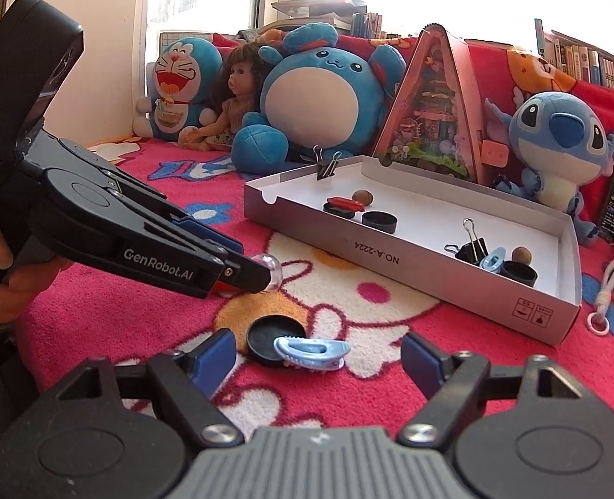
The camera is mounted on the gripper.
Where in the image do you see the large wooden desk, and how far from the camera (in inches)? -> Not visible.
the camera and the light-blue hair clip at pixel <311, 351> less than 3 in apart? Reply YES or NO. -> NO.
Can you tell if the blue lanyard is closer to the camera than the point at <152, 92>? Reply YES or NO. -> Not found.
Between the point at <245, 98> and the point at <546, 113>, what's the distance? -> 19.8 in.
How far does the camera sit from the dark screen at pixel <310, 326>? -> Not in this picture.
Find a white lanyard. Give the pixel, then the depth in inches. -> <608, 286>, 9.1 in
